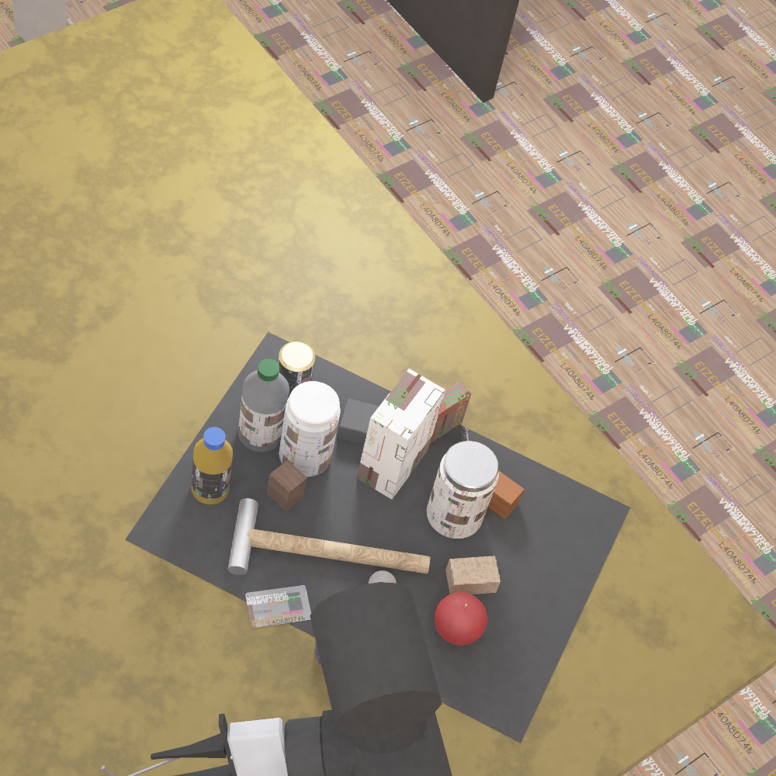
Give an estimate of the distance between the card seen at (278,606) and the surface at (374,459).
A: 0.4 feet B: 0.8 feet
B
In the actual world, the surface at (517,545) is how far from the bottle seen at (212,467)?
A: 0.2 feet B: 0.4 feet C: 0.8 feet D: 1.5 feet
D
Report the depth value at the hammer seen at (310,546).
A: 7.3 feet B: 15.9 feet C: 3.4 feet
A
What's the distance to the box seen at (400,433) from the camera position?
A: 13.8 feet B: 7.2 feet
B
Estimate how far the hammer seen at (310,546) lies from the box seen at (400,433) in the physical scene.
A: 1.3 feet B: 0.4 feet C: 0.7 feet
C
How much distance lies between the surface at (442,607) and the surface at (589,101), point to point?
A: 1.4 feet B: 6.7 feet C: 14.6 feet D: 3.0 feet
B
